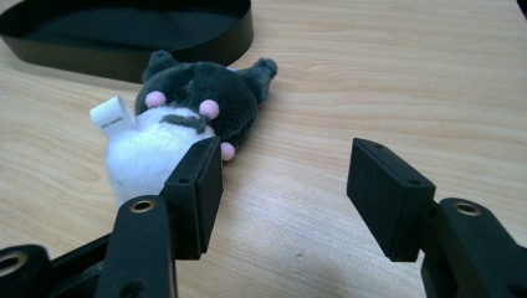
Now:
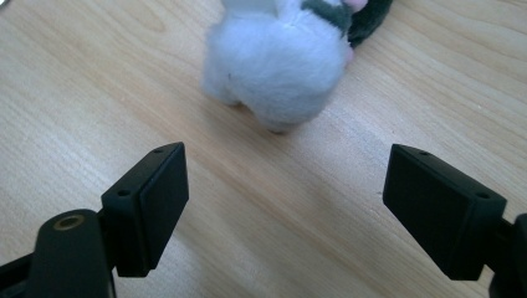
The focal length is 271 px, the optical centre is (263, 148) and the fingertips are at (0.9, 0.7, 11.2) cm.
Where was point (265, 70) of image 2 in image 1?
[138, 166]
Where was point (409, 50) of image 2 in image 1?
[292, 137]
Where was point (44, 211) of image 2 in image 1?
out of view
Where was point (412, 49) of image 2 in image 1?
[294, 135]
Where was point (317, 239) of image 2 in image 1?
out of view
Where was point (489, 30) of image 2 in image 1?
[347, 108]
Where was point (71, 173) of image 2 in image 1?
out of view
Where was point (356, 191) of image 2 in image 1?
[275, 261]
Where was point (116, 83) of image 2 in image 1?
[51, 229]
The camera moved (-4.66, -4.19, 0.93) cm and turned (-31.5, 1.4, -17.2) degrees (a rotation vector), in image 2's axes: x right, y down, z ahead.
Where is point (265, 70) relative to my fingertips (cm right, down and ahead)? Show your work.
Same point in image 1: (138, 166)
Lens distortion: small
Corrected for the turn = (138, 166) rotated by (31.5, -1.4, 17.2) degrees = (133, -43)
Disparity in x = 133 - 265 = -132 px
Pixels from centre = 133 - 263 = -130 px
Depth = (focal length · move right - pixels from centre · move ahead) / disparity = (271 · (-4.66) - (-130) · 0.93) / (-132) = (-1262.86 - (-120.9)) / (-132) = -1141.96 / (-132) = 8.7 cm
Right of the camera = (x - centre x) · depth / focal length = (265 - 263) · 8.7 / 271 = 0.1 cm
Down from the camera = (y - centre y) · depth / focal length = (70 - 148) · 8.7 / 271 = -2.5 cm
Offset = (right, down, depth) - fingertips = (0.1, -2.5, 8.7) - (0.9, 0.7, 11.2) = (-0.8, -3.2, -2.5) cm
Would the fingertips close on that exact spot? no
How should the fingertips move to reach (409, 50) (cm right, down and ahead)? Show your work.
Same point in image 1: (292, 137)
Lens distortion: small
Corrected for the turn = (292, 137) rotated by (31.5, -1.4, 17.2) degrees = (318, -20)
Disparity in x = 318 - 409 = -91 px
Pixels from centre = 318 - 263 = 55 px
Depth = (focal length · move right - pixels from centre · move ahead) / disparity = (271 · (-4.66) - 55 · 0.93) / (-91) = (-1262.86 - 51.15) / (-91) = -1314.01 / (-91) = 14.4 cm
Right of the camera ≈ 7.9 cm
Down from the camera ≈ -5.3 cm
Offset = (right, down, depth) - fingertips = (7.9, -5.3, 14.4) - (0.9, 0.7, 11.2) = (7.0, -6.0, 3.2) cm
Would the fingertips close on that exact spot? no
